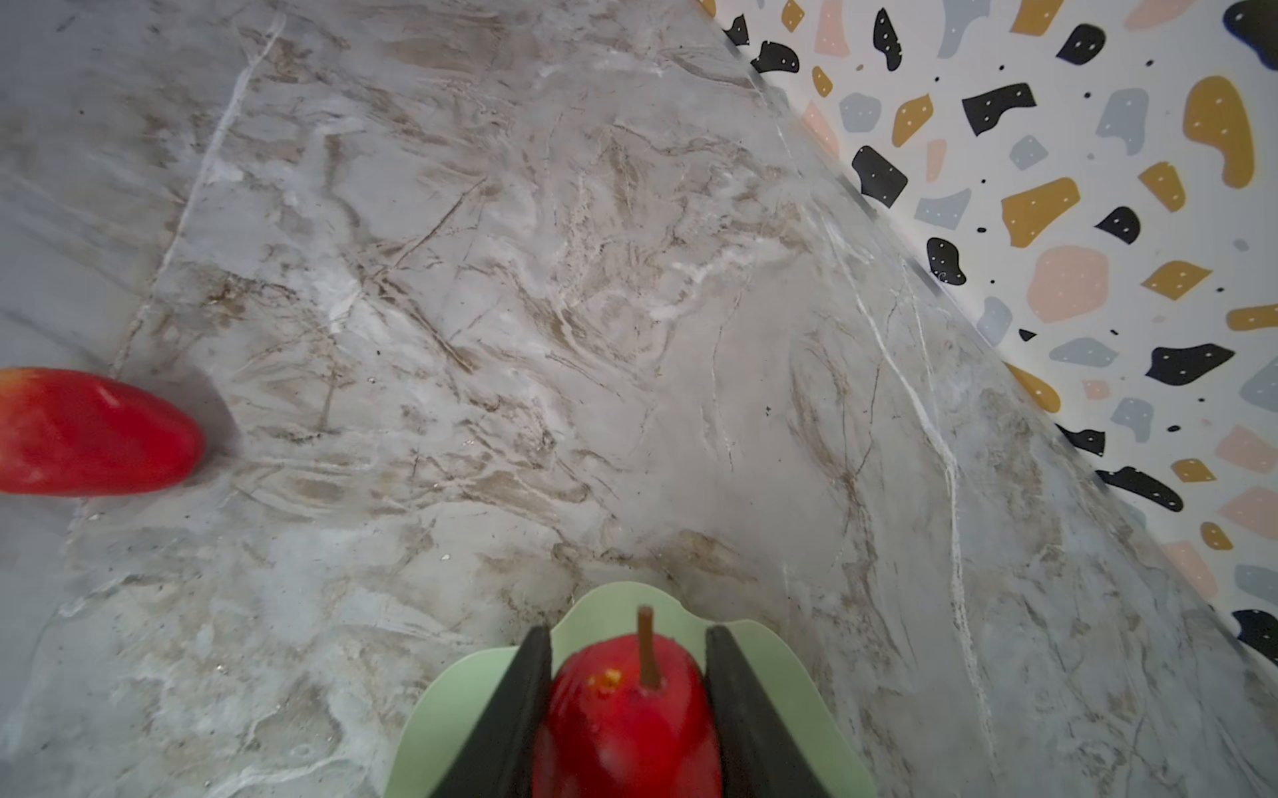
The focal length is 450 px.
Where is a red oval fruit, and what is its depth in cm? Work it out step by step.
Pixel: (104, 433)
Opposite edges: (102, 377), (102, 495)
Size in the image = 495 − 377 = 118 px
Real size ≈ 4.7 cm
Distance from the camera = focal length × real size ÷ size in the image = 450 × 4.7 ÷ 118 = 17.9 cm
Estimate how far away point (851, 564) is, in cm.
29.8
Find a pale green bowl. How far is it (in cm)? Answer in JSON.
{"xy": [601, 616], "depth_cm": 19.5}
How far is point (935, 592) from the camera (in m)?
0.31
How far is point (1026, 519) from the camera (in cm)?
35.0
